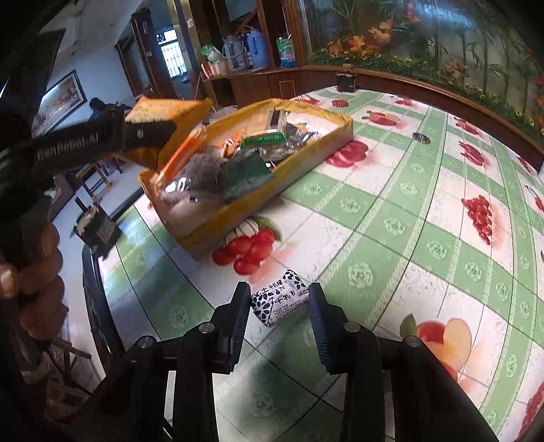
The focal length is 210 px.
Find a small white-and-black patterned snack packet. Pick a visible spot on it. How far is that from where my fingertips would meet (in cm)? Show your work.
Where the fingertips would meet: at (279, 292), depth: about 12.9 cm
Small white-and-black patterned snack packet: at (274, 301), depth: about 11.9 cm
Forward = object depth - fingertip depth = 11.9 - 12.9 = -1.0 cm
Right of the fingertips: about -0.3 cm
Down from the fingertips: about 0.3 cm
Total distance = sqrt(forward^2 + right^2 + down^2) = sqrt((-1.0)^2 + (-0.3)^2 + 0.3^2) = 1.1 cm
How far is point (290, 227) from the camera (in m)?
0.206
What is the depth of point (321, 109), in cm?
30.5
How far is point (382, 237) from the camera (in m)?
0.180
